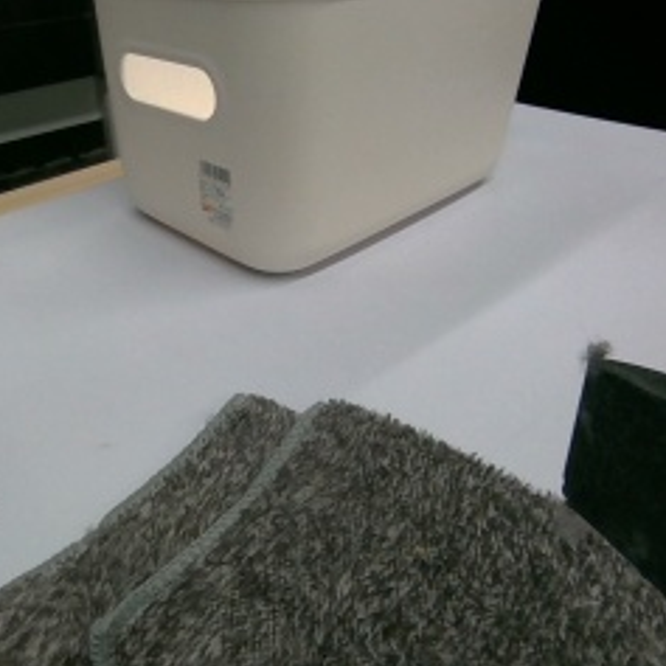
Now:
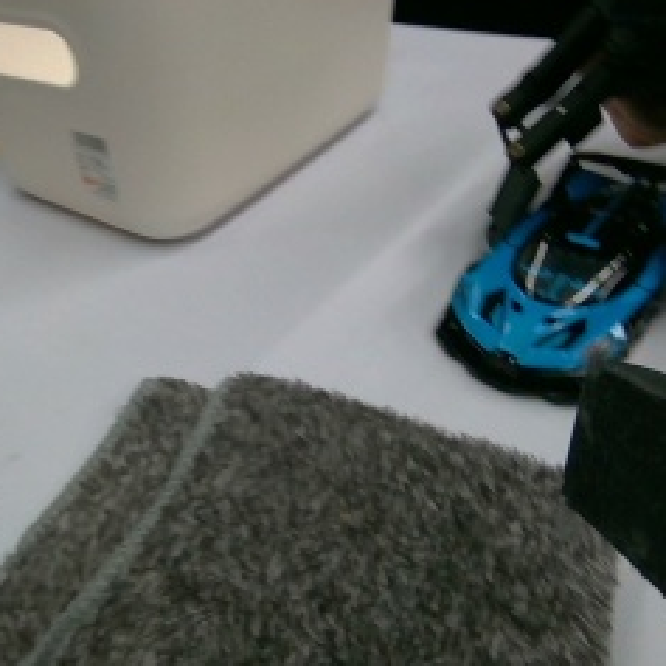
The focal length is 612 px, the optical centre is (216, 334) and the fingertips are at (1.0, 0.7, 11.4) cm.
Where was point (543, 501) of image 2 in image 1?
[627, 570]
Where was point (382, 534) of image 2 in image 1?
[454, 574]
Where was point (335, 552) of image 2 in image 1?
[406, 582]
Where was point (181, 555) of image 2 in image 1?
[255, 555]
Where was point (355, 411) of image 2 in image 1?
[441, 452]
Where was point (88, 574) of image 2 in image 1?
[163, 560]
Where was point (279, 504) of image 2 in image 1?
[355, 526]
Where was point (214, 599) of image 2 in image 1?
[283, 602]
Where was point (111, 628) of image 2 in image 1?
[181, 609]
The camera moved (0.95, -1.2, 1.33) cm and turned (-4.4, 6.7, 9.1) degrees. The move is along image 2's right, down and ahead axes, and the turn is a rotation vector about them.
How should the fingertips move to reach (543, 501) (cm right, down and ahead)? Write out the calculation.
Match in image 1: (627, 570)
Lens distortion: small
Without the rotation = (627, 570) rotated by (4.4, -6.7, -9.1) degrees = (548, 448)
Parallax in y = 448 - 501 = -53 px
Pixels from centre = 448 - 334 = 114 px
Depth = (focal length * move down - pixels from centre * move ahead) / parallax = (612 * (-1.2) - 114 * 1.33) / (-53) = (-734.4 - 151.62) / (-53) = -886.02 / (-53) = 16.7 cm
Right of the camera = (x - centre x) * depth / focal length = (543 - 216) * 16.7 / 612 = 8.9 cm
Down from the camera = (y - centre y) * depth / focal length = (501 - 334) * 16.7 / 612 = 4.6 cm
Offset = (right, down, depth) - fingertips = (8.9, 4.6, 16.7) - (1.0, 0.7, 11.4) = (7.9, 3.9, 5.3) cm
Between the fingers? no
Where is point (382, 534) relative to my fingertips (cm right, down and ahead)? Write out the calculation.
Match in image 1: (454, 574)
Lens distortion: small
Without the rotation = (454, 574) rotated by (4.4, -6.7, -9.1) degrees = (399, 481)
Parallax in y = 481 - 534 = -53 px
Pixels from centre = 481 - 334 = 147 px
Depth = (focal length * move down - pixels from centre * move ahead) / parallax = (612 * (-1.2) - 147 * 1.33) / (-53) = (-734.4 - 195.51) / (-53) = -929.91 / (-53) = 17.5 cm
Right of the camera = (x - centre x) * depth / focal length = (382 - 216) * 17.5 / 612 = 4.7 cm
Down from the camera = (y - centre y) * depth / focal length = (534 - 334) * 17.5 / 612 = 5.7 cm
Offset = (right, down, depth) - fingertips = (4.7, 5.7, 17.5) - (1.0, 0.7, 11.4) = (3.7, 5.0, 6.1) cm
Between the fingers? no
